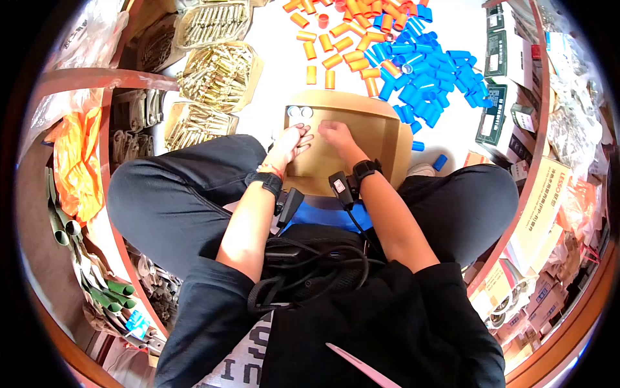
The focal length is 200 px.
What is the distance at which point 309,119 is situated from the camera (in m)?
0.500

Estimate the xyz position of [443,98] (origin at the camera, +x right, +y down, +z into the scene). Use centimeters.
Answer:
(35.5, -27.9, 43.0)

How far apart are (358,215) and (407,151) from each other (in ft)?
0.838

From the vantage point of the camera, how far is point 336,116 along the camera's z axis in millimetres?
554

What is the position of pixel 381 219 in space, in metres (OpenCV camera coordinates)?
(0.094, 0.034, 0.287)

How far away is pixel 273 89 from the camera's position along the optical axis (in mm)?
456

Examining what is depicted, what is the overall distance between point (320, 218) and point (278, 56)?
1.430 ft

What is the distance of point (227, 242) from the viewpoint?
21.8 centimetres

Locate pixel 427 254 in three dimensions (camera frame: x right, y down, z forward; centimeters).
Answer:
(14.0, 7.3, 21.9)

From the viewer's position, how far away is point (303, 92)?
45.6 cm

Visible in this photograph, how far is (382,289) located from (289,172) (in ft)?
1.483

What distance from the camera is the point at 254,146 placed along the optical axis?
0.422 m

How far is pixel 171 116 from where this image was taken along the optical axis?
0.416 meters

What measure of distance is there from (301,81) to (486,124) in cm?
61.3

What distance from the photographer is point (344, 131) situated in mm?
395

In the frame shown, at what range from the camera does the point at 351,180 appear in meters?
0.354
